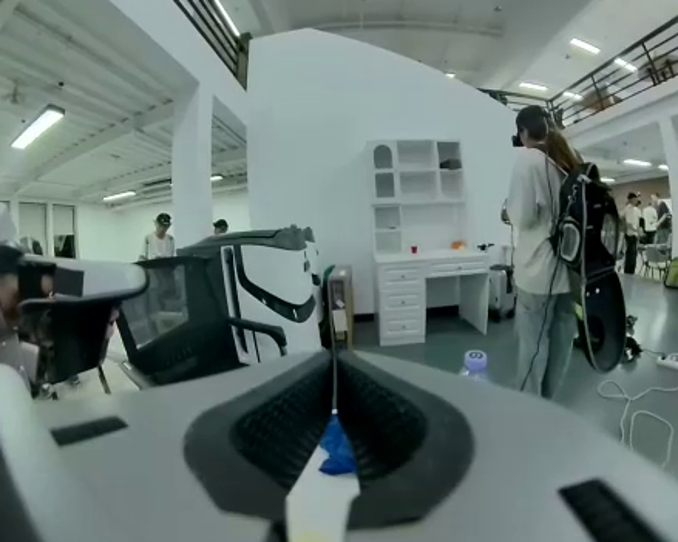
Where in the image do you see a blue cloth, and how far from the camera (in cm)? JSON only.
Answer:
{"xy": [339, 448], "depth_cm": 35.8}

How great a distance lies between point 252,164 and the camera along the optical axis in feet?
7.534

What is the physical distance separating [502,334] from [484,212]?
1.272 meters

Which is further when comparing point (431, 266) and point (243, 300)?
point (431, 266)

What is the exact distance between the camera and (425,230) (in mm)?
2259

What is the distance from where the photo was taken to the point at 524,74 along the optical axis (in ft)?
11.032

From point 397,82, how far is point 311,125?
1.106 metres

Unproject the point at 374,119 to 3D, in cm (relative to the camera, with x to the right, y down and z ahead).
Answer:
(38.7, -158.9, 212.1)

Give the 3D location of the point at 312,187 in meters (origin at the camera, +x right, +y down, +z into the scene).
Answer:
(-0.274, -0.866, 2.299)

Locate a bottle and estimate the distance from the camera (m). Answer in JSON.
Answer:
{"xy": [474, 363], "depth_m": 0.296}

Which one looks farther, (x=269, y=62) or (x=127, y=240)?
(x=127, y=240)

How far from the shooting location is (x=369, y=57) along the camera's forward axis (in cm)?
198.5

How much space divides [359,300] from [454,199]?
4.711 ft

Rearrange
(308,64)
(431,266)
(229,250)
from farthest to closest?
1. (308,64)
2. (431,266)
3. (229,250)

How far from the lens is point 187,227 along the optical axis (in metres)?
1.515

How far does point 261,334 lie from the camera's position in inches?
43.35

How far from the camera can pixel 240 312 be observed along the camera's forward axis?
110.8 centimetres

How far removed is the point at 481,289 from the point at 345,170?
69.51 inches

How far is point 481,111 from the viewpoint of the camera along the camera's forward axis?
6.671 feet
